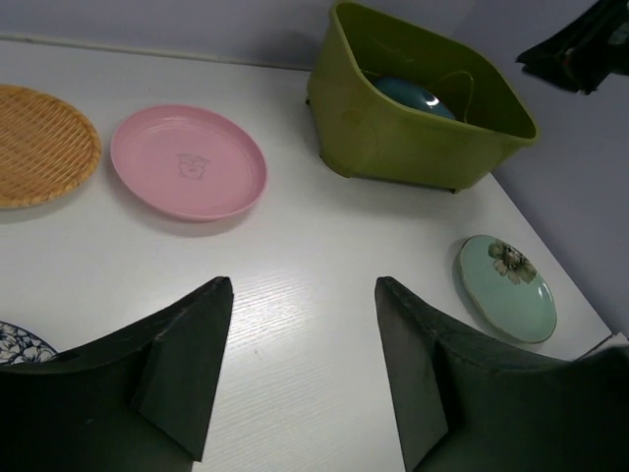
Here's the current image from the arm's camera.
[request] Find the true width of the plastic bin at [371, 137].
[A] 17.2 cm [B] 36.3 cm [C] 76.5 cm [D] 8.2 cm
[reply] B
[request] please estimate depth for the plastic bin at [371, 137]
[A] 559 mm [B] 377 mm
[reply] A
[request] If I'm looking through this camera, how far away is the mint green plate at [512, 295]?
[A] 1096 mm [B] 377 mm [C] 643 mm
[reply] C
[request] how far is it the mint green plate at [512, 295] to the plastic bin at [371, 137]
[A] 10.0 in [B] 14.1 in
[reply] B
